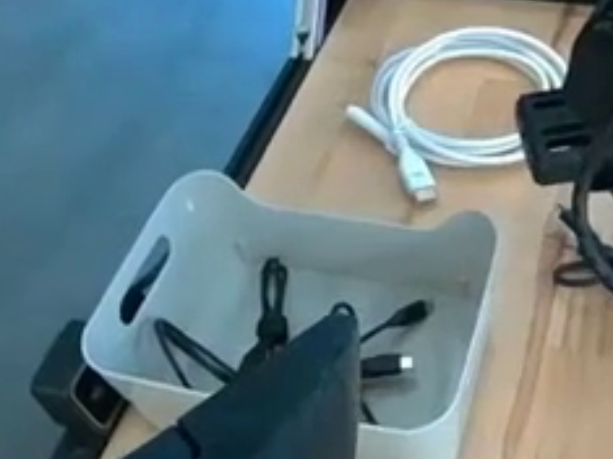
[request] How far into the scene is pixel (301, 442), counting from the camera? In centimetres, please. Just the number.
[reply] 8
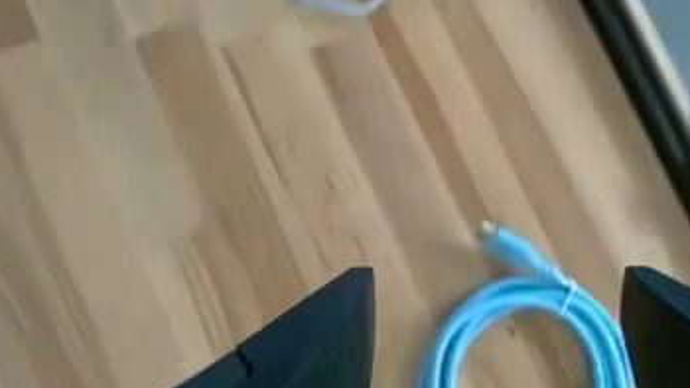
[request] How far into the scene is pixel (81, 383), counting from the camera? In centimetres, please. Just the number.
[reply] 37
